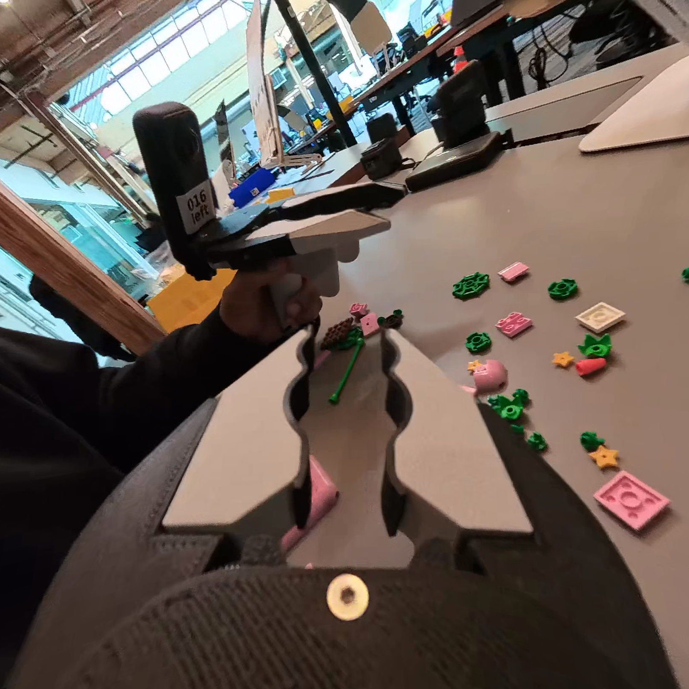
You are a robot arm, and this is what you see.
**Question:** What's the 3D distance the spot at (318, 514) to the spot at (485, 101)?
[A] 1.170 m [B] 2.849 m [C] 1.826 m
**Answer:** [B] 2.849 m

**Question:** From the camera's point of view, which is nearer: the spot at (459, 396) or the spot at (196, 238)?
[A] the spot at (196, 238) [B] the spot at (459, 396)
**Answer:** [B] the spot at (459, 396)

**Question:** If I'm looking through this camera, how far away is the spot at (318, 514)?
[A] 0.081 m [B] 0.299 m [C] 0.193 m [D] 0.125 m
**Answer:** [C] 0.193 m

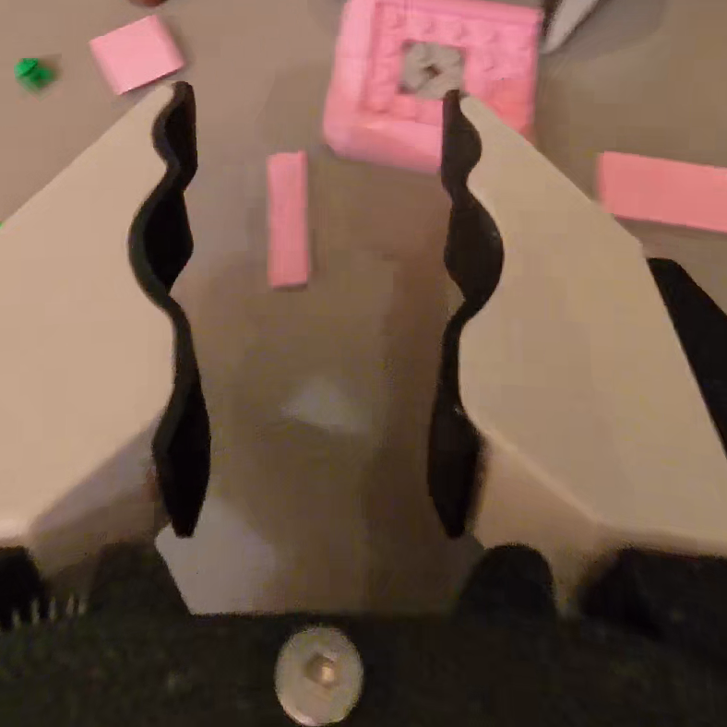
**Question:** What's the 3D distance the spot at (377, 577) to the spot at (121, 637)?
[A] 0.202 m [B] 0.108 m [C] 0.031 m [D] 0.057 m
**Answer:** [B] 0.108 m

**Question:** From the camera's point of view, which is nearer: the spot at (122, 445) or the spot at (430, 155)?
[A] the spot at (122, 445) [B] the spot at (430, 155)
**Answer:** [A] the spot at (122, 445)

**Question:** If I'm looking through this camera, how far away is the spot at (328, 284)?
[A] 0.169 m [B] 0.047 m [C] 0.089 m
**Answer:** [A] 0.169 m

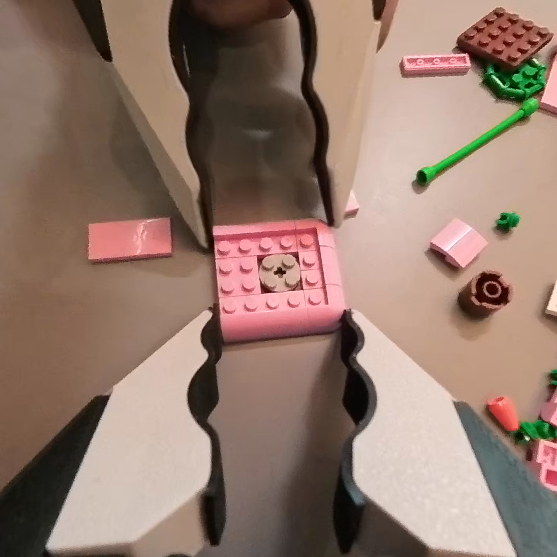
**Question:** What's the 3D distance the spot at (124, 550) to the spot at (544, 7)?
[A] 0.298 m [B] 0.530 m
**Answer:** [A] 0.298 m

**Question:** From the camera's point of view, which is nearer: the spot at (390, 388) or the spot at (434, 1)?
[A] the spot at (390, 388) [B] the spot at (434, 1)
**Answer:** [A] the spot at (390, 388)

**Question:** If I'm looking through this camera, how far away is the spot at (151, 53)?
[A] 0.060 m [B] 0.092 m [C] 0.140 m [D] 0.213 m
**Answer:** [C] 0.140 m

